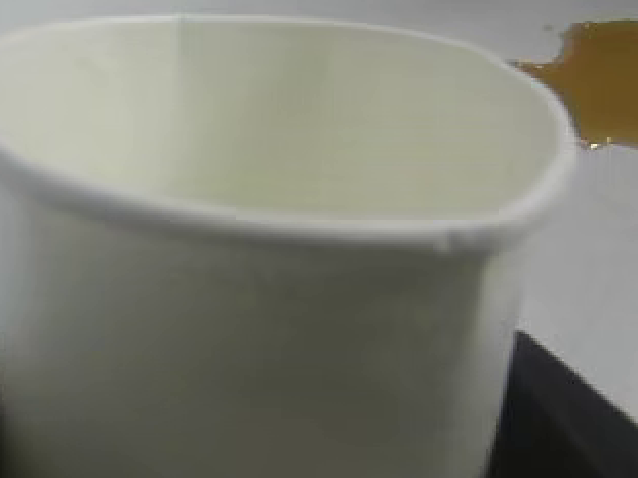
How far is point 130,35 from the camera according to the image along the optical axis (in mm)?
131

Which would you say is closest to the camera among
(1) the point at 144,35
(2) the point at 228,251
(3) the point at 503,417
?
(2) the point at 228,251

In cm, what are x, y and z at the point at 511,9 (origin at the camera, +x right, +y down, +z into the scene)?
(5.1, -6.1, 28.2)

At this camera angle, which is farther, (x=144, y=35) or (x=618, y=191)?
(x=618, y=191)

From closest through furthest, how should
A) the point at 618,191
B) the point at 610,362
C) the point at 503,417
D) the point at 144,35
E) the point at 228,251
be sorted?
the point at 228,251 → the point at 503,417 → the point at 144,35 → the point at 610,362 → the point at 618,191

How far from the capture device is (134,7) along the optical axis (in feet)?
0.849

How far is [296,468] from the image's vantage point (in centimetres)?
9.0

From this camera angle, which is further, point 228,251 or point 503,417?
point 503,417

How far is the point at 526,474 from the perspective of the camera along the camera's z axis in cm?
10.6

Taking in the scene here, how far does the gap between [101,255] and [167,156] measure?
0.180 feet

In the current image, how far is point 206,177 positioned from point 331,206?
1.8cm

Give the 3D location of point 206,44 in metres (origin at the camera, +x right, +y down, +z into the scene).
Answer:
(-0.015, -0.025, 0.136)

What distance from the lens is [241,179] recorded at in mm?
143

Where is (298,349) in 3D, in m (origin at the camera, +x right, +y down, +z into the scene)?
(-0.002, 0.009, 0.085)

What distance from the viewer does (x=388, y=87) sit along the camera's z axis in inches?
5.53

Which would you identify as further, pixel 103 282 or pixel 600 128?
pixel 600 128

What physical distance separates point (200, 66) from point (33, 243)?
0.175ft

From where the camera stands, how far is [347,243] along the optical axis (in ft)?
0.270

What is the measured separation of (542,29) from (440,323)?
0.664 ft

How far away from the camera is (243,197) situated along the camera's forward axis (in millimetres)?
144

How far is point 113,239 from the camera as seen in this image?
3.27 inches

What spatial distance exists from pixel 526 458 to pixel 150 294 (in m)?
0.043
